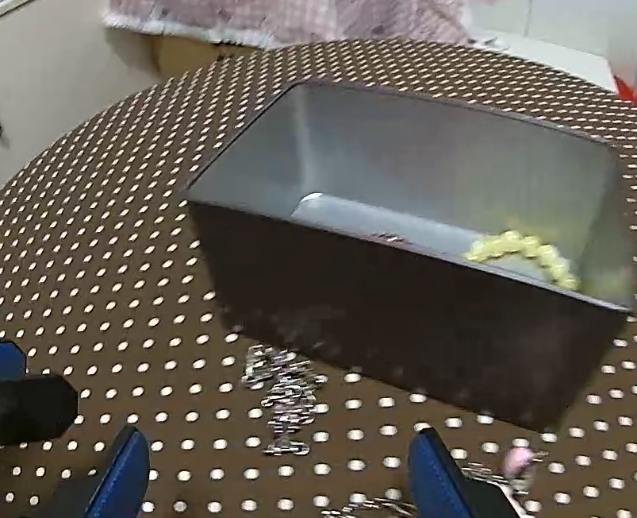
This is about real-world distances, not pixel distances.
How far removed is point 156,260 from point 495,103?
262 mm

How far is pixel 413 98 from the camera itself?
0.644 ft

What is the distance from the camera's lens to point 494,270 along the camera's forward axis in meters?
0.122

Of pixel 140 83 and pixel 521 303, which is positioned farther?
pixel 140 83

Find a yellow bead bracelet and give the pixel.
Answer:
(527,249)

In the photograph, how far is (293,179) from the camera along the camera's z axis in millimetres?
237

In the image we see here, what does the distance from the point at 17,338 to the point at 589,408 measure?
25.5 centimetres

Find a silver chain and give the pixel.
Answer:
(282, 391)

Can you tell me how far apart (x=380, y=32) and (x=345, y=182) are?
1104mm

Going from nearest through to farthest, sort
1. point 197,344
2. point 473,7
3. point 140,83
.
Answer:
point 197,344 < point 140,83 < point 473,7

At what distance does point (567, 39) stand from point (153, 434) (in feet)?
5.265

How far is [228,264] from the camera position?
0.549 ft

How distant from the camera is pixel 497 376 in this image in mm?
148

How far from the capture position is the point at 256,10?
0.906 meters

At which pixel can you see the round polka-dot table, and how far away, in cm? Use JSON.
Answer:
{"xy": [120, 272], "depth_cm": 23.1}

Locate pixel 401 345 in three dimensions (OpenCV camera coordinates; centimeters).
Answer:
(2.7, 2.8, 15.7)

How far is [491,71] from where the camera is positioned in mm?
380

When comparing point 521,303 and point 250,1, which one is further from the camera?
point 250,1

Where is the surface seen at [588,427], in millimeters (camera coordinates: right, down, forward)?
(103, 60, 157)

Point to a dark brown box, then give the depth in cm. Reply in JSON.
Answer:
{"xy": [397, 335], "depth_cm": 15.5}

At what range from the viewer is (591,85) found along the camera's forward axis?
36.8 centimetres
